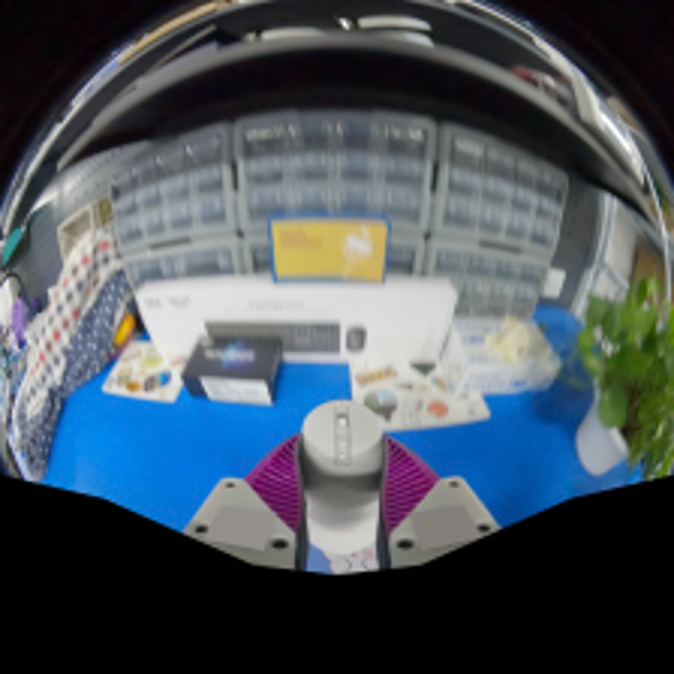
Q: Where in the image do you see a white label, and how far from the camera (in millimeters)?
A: (236, 392), 348 millimeters
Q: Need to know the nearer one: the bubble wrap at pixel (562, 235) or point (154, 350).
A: This photo doesn't show any bubble wrap.
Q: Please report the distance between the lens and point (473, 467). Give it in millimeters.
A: About 279 millimeters.
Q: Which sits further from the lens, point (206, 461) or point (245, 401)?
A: Point (245, 401).
